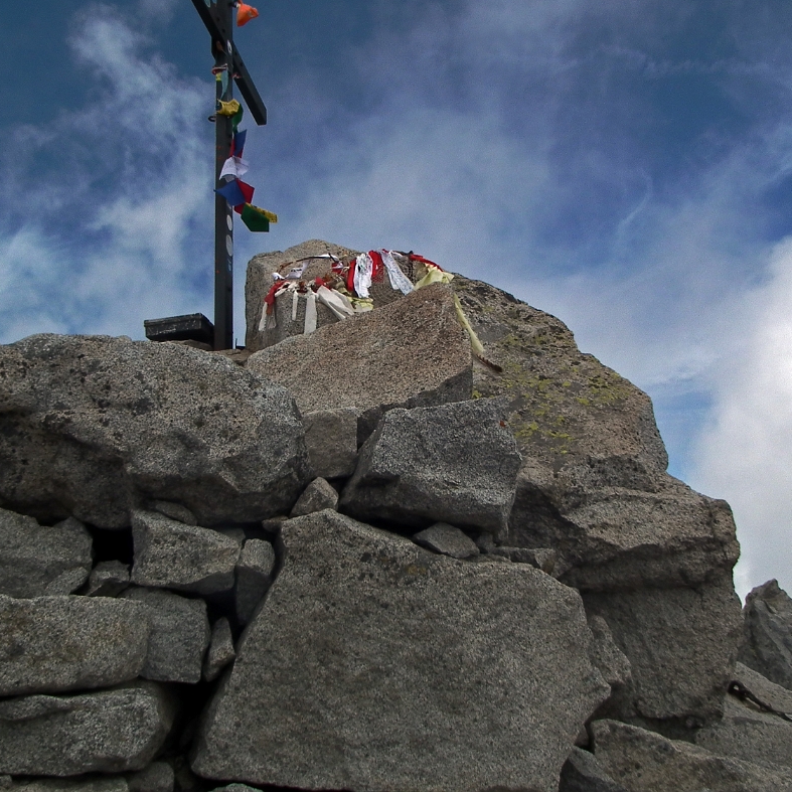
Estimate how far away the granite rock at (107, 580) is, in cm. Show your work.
Edge pixels: (87, 582), (130, 581)
True span ≈ 22.2 cm
Span in pixels = √((130 − 87)² + (582 − 581)²) = 43 px
Focal length ≈ 860 px
Depth = focal length × true span ÷ span in pixels = 860 × 22.2 ÷ 43 = 444.0 cm
